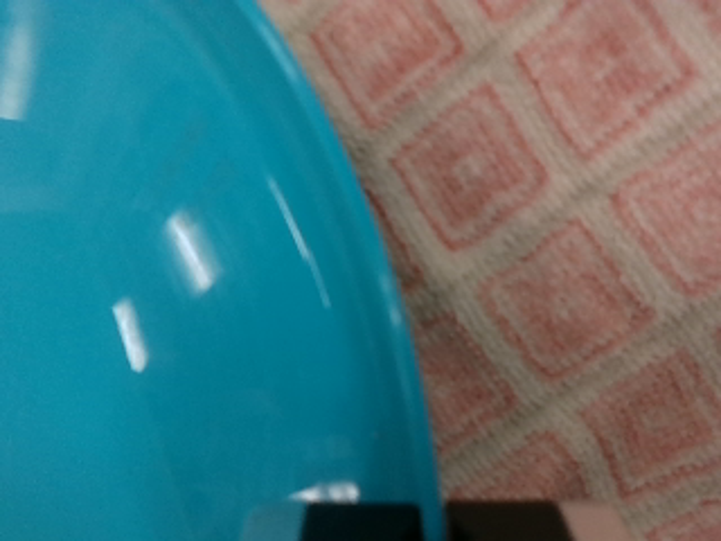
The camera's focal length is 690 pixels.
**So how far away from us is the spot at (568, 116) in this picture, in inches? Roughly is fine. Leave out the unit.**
4

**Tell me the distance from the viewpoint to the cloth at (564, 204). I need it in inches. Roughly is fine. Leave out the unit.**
4

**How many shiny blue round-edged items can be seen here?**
Just one.

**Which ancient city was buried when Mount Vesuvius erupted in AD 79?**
Pompeii was buried by that eruption, along with nearby Herculaneum.

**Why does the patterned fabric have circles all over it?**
It has squares, not circles.

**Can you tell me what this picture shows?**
It shows a close-up of a glossy blue item with a curved rim, like a plate or bowl, lying on a pinkish-red and beige fabric with a pattern of squares, with dark gripper tips at the bottom edge.

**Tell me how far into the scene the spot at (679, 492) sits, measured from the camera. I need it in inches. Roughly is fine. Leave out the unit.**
4

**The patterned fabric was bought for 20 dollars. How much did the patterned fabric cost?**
The patterned fabric cost 20 dollars.

